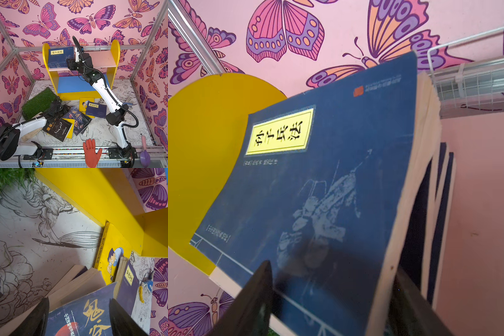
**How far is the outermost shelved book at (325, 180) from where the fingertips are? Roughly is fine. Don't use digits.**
four centimetres

